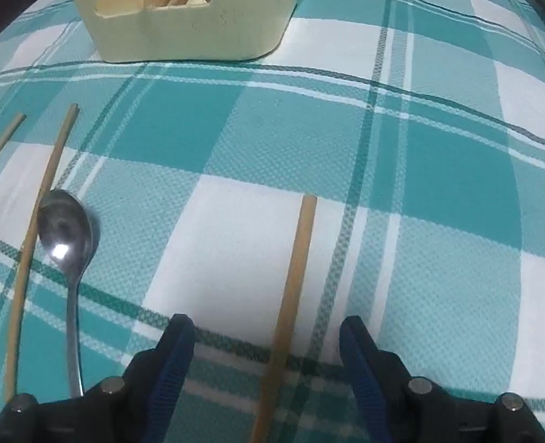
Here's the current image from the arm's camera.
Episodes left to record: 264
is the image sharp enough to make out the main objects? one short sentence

Yes, it's a bit soft but the main objects are easy to make out.

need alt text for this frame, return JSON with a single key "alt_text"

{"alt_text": "Wrist camera view of a teal and white checked cloth with thin wooden sticks, a metal spoon and part of a cream container"}

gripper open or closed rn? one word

Open

How far away from the viewer does the metal spoon at (67, 232) sit in metres? Roughly is fine.

0.14 m.

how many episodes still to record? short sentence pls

There are 264 episodes left to record.

How far is the metal spoon at (67, 232) away from the spot at pixel (31, 27) in metres? Roughly is fine.

0.42 m.

